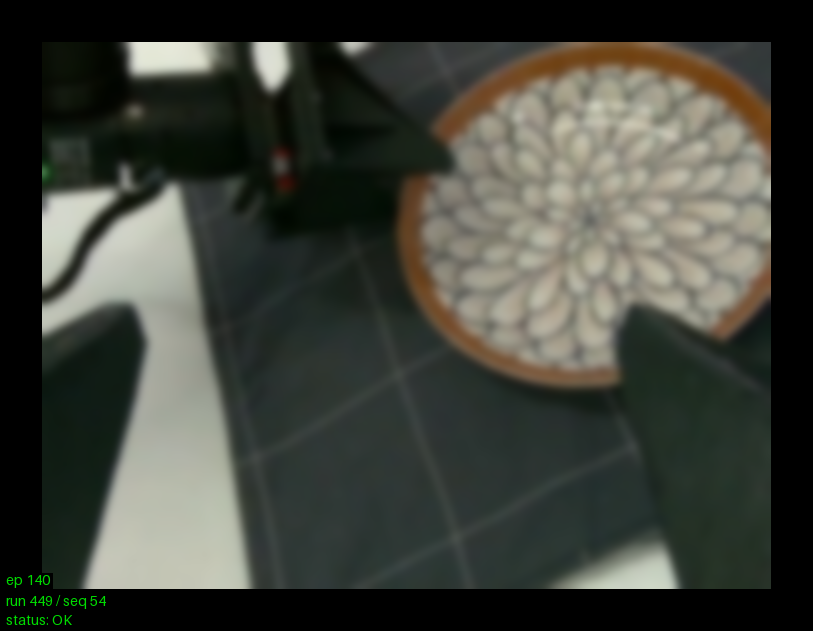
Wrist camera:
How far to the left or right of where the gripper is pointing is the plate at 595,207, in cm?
right by 12
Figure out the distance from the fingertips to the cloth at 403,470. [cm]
29
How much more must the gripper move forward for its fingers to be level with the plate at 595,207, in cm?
21
